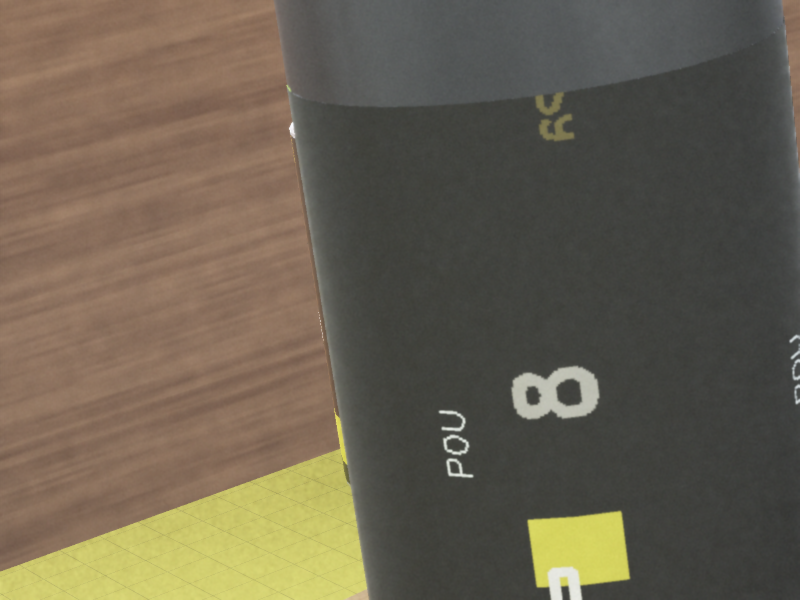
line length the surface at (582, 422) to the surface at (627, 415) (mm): 8
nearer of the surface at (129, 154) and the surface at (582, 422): surface at (582, 422)
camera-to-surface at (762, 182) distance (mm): 380
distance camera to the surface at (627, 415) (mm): 375
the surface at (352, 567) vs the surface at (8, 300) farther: surface at (8, 300)
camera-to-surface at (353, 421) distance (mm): 403
